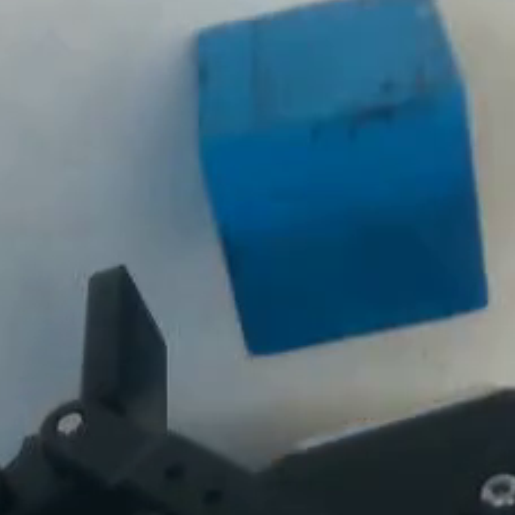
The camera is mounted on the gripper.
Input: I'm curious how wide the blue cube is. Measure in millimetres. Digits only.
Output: 46
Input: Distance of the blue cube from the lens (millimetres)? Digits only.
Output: 246
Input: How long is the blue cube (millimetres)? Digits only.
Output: 67
